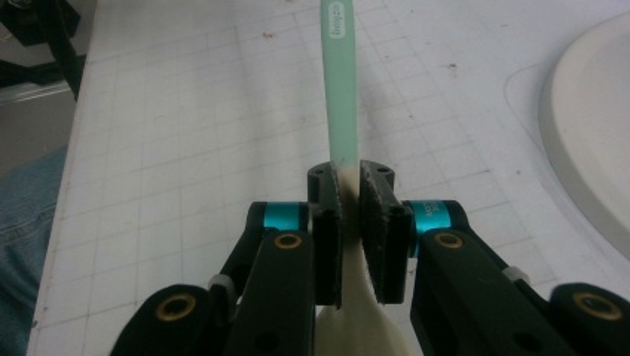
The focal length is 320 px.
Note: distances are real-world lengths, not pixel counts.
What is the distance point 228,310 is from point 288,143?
0.139m

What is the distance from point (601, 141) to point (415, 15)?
14.9cm

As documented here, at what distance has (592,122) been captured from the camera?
0.166 meters

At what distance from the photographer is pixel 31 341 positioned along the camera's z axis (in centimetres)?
15.1

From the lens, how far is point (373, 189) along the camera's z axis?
8.7 cm

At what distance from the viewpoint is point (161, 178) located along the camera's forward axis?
0.190 m

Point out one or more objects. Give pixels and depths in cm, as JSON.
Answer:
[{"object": "spatula", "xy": [341, 89], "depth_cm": 11.2}]

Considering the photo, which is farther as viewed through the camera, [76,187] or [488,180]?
[76,187]

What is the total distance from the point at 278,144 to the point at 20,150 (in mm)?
1351

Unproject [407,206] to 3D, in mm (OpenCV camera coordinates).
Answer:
(22, 7, 78)

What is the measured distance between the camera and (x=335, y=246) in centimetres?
7.7

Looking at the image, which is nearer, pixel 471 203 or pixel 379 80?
pixel 471 203

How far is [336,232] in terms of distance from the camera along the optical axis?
0.077 m

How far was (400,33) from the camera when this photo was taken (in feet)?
0.766

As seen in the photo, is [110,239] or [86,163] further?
[86,163]

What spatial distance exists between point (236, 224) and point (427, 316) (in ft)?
0.394

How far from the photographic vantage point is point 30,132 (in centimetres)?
114.2

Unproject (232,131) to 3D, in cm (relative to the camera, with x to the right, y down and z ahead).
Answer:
(-5.2, -2.9, 20.3)
